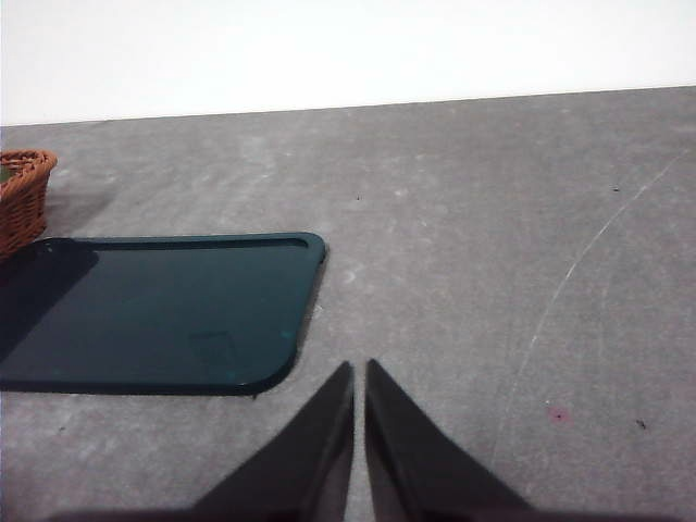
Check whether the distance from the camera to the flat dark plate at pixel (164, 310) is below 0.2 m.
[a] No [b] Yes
a

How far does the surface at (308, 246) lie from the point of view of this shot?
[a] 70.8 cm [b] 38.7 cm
b

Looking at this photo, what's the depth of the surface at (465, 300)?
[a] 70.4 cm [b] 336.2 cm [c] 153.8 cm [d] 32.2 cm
d

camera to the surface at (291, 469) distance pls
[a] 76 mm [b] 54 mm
a

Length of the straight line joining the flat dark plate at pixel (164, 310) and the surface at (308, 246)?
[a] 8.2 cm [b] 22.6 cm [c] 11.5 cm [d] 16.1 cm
c

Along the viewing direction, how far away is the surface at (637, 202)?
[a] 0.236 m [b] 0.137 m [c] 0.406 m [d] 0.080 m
c

